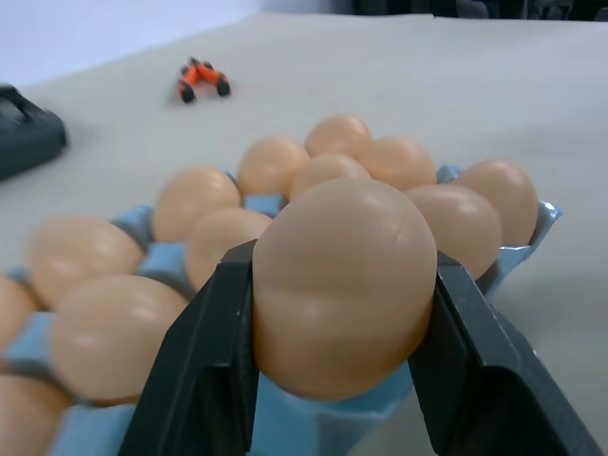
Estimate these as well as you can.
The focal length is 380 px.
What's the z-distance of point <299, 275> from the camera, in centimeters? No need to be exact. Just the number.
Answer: 7
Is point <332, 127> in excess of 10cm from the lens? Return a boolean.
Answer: True
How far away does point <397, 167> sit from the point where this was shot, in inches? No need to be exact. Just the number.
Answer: 7
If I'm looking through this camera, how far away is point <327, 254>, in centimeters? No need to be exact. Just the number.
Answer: 7
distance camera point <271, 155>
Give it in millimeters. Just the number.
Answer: 171
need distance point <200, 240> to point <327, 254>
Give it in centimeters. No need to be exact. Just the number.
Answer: 7
